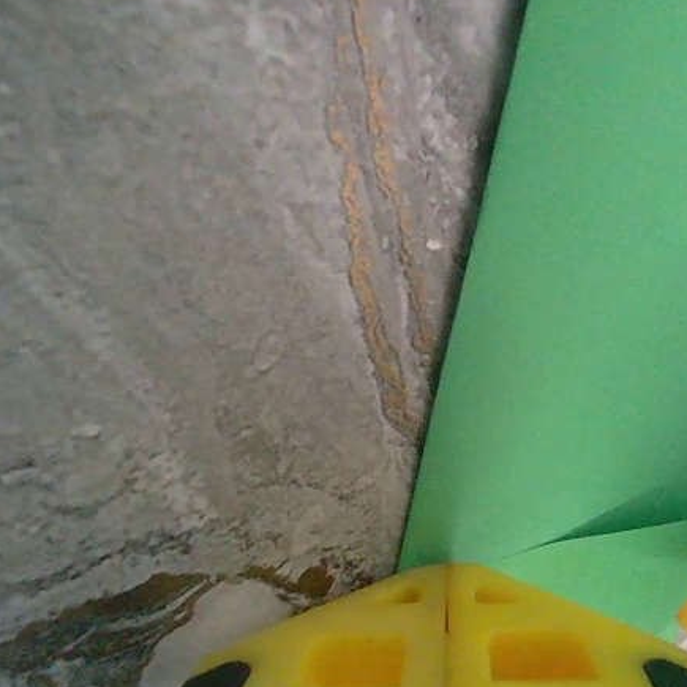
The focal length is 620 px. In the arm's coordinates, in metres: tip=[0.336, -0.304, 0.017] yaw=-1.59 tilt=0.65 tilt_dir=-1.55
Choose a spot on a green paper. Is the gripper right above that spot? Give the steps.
Green paper: at (684, 127)
Going straight down, the gripper lands at: (438, 594)
Error right in the image ≈ 0.043 m
Error up in the image ≈ 0.065 m
Image right, in the arm's axes = (cos(yaw), sin(yaw)) = (cos(-1.59), sin(-1.59)) = (-0.019, -1.000)
Image up, in the arm's axes = (-sin(yaw), cos(yaw)) = (1.000, -0.019)
Move = error right × image right + error up × image up = 0.043 × (-0.019, -1.000) + 0.065 × (1.000, -0.019) = (0.064, -0.044) m
New position = tip + move = (0.336, -0.304) + (0.064, -0.044) = (0.400, -0.348) m
Length of the move = √(0.064² + (-0.044)²) = 0.078 m
Lined up (within 0.02 m)? 0.078 ≥ 0.02, so no
